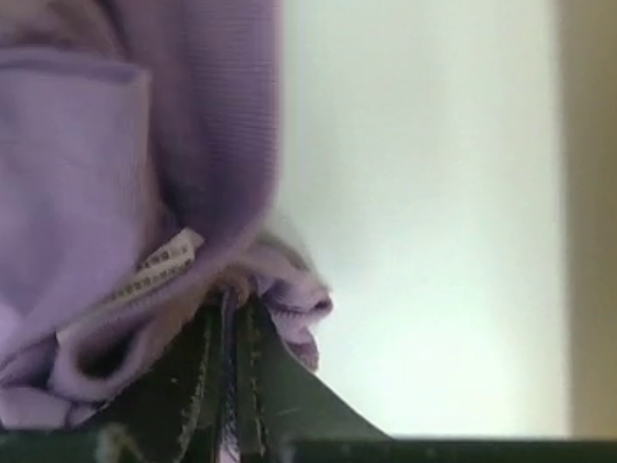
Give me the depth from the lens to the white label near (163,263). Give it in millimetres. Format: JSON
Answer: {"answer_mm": 141}
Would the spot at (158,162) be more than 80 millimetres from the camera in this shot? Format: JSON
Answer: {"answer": true}
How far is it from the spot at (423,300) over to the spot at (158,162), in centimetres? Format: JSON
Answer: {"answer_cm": 7.4}
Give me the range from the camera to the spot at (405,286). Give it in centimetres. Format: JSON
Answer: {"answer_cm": 16.9}
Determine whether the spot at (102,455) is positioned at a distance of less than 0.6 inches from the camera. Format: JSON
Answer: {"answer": false}
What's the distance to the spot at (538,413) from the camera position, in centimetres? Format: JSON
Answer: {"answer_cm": 21.2}
